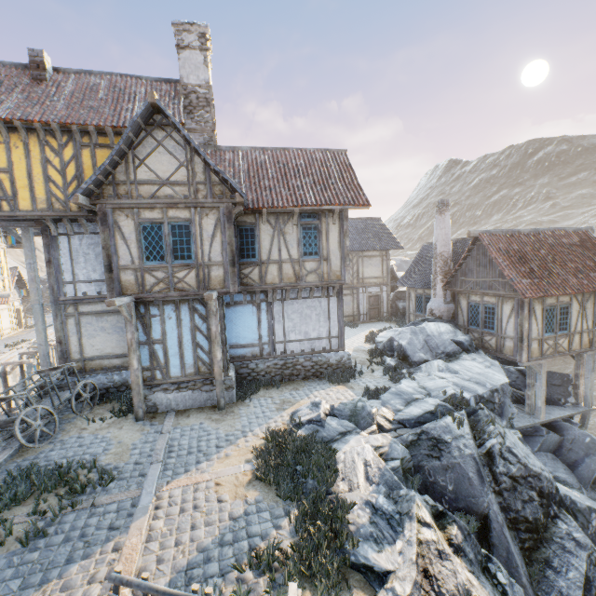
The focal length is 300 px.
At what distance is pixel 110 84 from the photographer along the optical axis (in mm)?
11828

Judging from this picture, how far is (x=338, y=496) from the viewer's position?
602cm

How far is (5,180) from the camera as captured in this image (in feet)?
32.7

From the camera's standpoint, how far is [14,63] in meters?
11.3

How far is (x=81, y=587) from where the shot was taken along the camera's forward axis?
4.62m

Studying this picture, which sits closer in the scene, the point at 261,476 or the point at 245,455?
the point at 261,476

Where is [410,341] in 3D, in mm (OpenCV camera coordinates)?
(5216, 2013, 13852)

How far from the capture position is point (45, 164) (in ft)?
33.4

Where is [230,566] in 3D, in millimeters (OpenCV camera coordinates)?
(-1051, 4180, 4637)

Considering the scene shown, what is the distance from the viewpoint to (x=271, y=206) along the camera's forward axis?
11008mm

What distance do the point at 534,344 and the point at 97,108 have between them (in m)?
20.1

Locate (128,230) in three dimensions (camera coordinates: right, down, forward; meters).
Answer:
(-5.41, -2.15, 9.49)

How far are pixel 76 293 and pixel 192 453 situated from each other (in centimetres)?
782

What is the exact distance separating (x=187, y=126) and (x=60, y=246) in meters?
6.86

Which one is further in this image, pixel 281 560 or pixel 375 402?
pixel 375 402

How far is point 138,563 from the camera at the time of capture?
16.2 ft

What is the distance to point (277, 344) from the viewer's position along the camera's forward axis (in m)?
12.5

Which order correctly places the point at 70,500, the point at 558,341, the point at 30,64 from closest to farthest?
the point at 70,500 → the point at 30,64 → the point at 558,341

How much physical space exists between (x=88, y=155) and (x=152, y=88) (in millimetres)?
4184

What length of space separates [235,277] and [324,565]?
790 cm

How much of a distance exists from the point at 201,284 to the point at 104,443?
5392 mm

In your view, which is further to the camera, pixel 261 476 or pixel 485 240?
pixel 485 240

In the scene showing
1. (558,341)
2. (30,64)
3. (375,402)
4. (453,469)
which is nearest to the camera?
(453,469)
